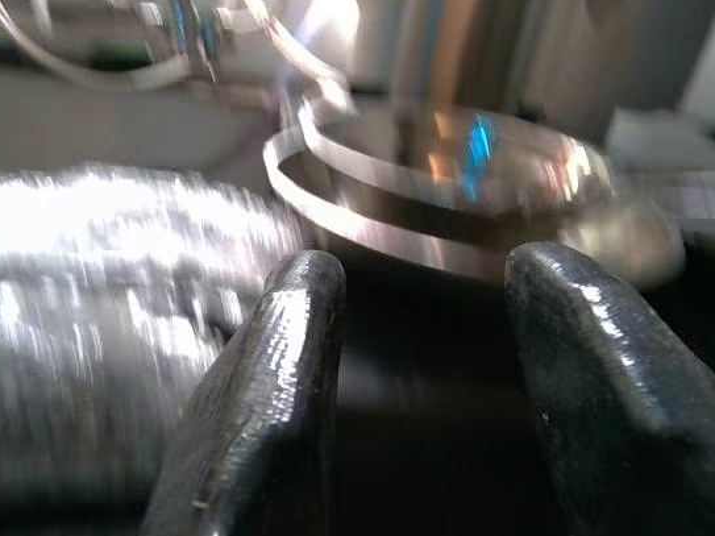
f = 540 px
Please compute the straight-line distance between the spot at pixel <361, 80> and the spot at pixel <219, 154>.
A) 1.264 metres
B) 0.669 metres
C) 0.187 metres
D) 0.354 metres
C) 0.187 metres

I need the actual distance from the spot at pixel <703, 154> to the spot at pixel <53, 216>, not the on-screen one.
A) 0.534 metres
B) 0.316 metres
A) 0.534 metres

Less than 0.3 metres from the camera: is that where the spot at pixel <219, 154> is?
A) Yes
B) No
B) No

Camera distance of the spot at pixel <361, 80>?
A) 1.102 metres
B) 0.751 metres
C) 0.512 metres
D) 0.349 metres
C) 0.512 metres

